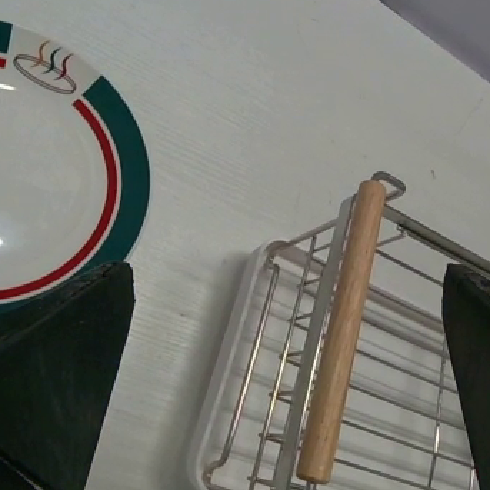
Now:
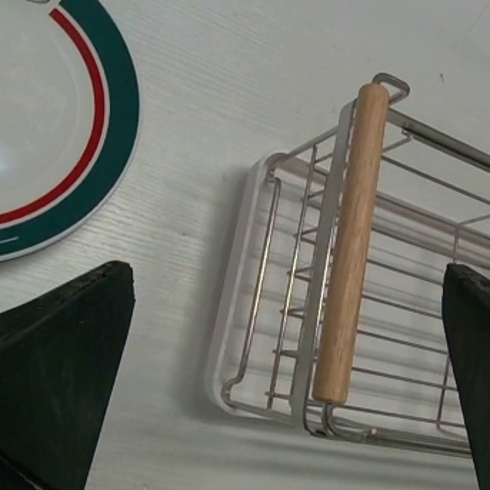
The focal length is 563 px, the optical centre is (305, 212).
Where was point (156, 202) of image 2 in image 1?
[157, 282]
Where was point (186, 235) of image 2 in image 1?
[184, 315]
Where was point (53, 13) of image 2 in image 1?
[76, 103]
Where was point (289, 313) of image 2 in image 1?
[277, 397]
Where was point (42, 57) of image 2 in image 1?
[62, 143]
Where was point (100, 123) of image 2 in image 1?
[112, 204]
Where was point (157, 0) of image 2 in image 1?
[171, 95]
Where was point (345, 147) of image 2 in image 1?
[342, 238]
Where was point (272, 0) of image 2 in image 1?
[276, 98]
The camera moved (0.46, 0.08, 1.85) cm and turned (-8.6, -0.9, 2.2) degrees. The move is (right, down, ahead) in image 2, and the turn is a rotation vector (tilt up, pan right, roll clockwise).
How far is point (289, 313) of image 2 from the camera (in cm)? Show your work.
Match in image 1: (277, 397)
Lens distortion: small
With the camera's turn undone = (277, 397) rotated by (8.6, 0.9, -2.2) degrees = (292, 308)
Disparity in y = 308 - 313 = -5 px, too small to triangulate
Depth ~ 39.7 cm
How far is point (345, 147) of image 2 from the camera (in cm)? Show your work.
Match in image 1: (342, 238)
Lens distortion: small
With the camera's turn undone = (342, 238) rotated by (8.6, 0.9, -2.2) degrees = (350, 152)
Disparity in x = 350 - 345 = 5 px, too small to triangulate
Depth ~ 26.1 cm
